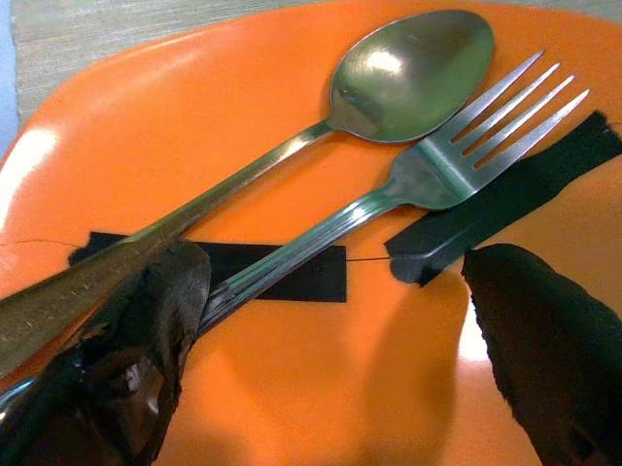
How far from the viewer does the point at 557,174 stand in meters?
0.11

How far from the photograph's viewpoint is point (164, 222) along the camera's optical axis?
10.8cm

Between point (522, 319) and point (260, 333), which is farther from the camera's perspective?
point (260, 333)

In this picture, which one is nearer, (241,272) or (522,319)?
(522,319)

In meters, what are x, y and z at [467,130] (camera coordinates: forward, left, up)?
(0.116, -0.046, 0.029)

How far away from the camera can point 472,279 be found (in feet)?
0.31

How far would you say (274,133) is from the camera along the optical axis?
122 millimetres

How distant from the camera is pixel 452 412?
9.6cm

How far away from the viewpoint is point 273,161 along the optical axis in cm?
11.4

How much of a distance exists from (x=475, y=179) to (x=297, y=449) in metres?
0.09

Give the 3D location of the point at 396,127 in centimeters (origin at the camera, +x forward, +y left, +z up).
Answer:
(11.7, -2.5, 3.0)

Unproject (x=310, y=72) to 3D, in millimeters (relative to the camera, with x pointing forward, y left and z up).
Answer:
(127, 0, 51)

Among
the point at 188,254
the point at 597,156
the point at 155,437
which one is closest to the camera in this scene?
the point at 155,437

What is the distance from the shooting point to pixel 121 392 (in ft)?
0.20

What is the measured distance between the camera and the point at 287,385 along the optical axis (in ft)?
0.33

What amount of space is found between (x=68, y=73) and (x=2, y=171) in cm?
3.8

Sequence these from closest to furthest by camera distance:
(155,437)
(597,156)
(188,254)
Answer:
(155,437), (188,254), (597,156)

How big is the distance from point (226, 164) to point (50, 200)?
0.05 meters

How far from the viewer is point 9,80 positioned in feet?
0.41

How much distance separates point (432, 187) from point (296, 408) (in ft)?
0.23

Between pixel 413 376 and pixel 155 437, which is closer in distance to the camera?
pixel 155 437

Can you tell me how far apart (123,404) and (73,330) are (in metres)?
0.04
